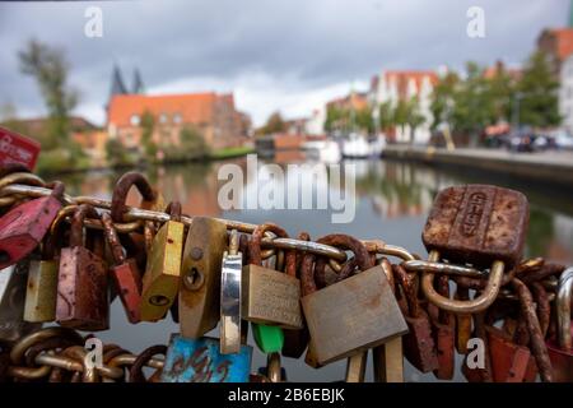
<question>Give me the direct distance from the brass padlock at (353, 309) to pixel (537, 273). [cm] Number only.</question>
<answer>11.2</answer>
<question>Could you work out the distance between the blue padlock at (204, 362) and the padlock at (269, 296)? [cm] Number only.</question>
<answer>5.4</answer>
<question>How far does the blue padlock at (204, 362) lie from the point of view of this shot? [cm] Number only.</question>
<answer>36.9</answer>
